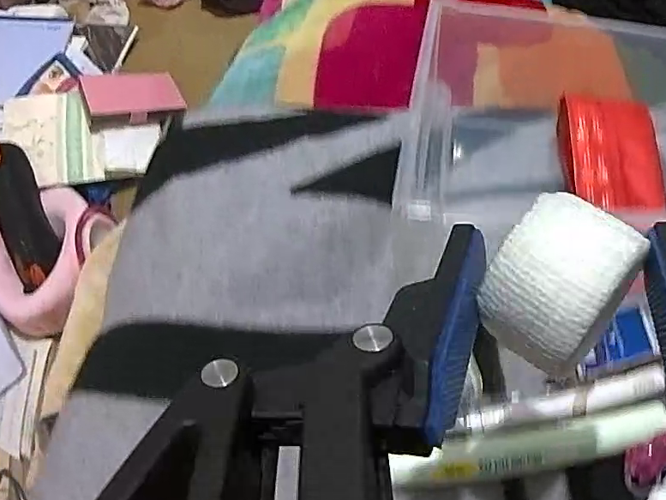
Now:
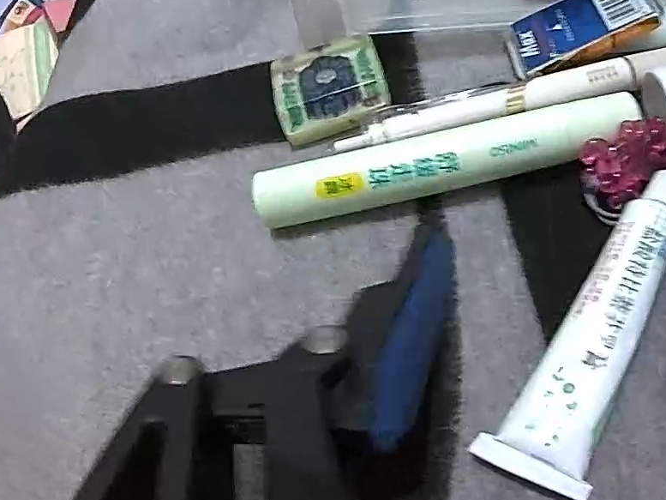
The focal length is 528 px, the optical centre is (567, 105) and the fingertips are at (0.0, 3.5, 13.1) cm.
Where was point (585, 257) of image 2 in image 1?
out of view
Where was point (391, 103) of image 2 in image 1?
[483, 391]
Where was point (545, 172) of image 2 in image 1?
[598, 462]
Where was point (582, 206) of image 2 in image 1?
[622, 486]
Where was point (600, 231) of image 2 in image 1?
out of view
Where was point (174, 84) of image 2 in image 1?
[280, 332]
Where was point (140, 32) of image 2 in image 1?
[231, 260]
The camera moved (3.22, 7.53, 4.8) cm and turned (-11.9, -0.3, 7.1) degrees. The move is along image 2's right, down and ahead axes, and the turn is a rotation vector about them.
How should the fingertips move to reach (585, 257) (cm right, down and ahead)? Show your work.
Match in image 1: out of view, so can't triangulate
Estimated depth ≈ 12.9 cm
Right of the camera = (x - centre x) × depth / focal length = (585 - 567) × 12.9 / 528 = 0.4 cm
Down from the camera = (y - centre y) × depth / focal length = (257 - 105) × 12.9 / 528 = 3.7 cm
Offset = (right, down, depth) - fingertips = (0.4, 3.7, 12.9) - (0.0, 3.5, 13.1) = (0.4, 0.2, -0.2) cm
Between the fingers? yes
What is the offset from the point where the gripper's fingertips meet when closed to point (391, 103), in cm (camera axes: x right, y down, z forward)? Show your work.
Match in image 1: (483, 391)
Lens distortion: too large to triangulate
Estimated depth ≈ 16.0 cm
Right of the camera ≈ -5.6 cm
Down from the camera ≈ -0.1 cm
Offset = (right, down, depth) - fingertips = (-5.6, -0.1, 16.0) - (0.0, 3.5, 13.1) = (-5.6, -3.6, 2.9) cm
Between the fingers? no
